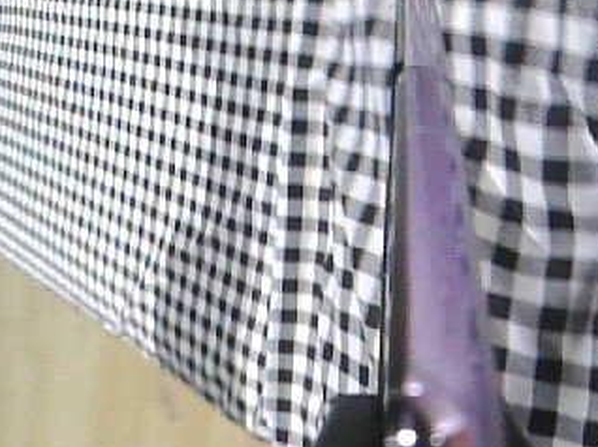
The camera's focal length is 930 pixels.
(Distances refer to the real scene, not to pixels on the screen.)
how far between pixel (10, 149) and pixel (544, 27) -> 82.4 cm.
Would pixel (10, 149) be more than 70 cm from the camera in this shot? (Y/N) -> Y.
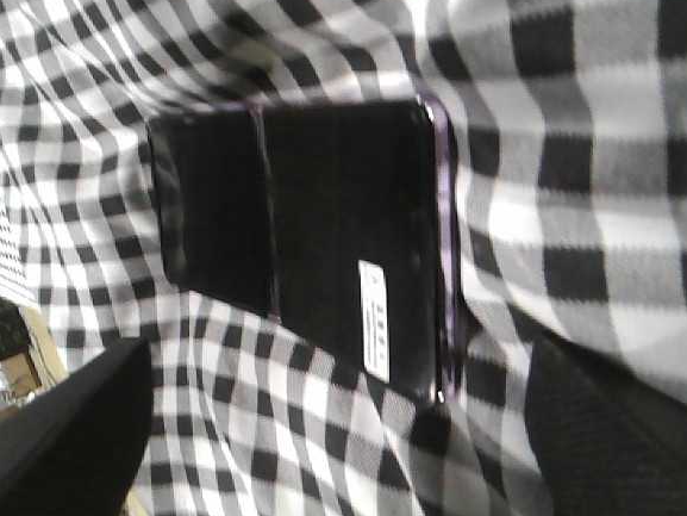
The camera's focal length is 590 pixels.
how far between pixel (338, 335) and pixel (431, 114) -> 7.5 cm.
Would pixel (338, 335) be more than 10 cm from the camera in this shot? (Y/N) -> Y.
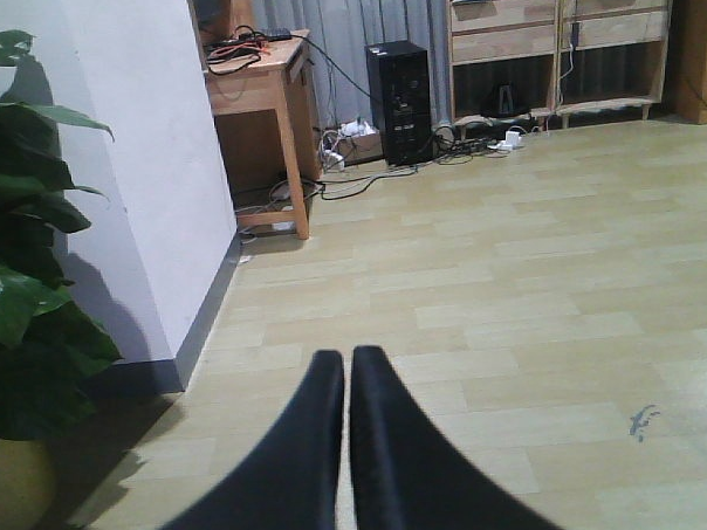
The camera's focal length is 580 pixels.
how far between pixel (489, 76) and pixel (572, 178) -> 116.2 cm.
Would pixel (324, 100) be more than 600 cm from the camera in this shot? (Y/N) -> N.
